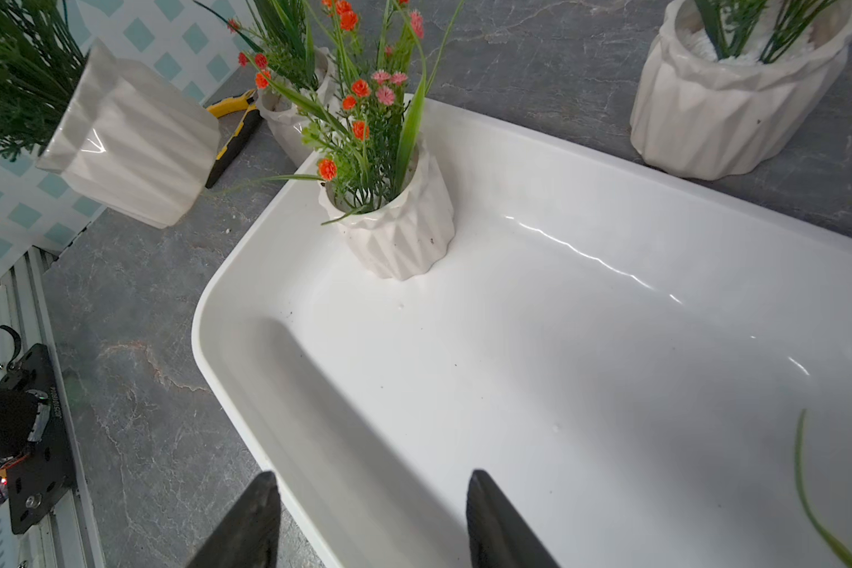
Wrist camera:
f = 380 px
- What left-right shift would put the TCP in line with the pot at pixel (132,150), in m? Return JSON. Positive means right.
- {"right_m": -0.156}
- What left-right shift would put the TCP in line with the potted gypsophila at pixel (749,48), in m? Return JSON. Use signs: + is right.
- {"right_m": 0.211}
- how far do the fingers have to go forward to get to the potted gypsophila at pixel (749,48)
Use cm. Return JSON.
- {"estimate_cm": 18.5}
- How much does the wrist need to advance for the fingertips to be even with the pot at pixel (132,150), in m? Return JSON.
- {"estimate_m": 0.185}
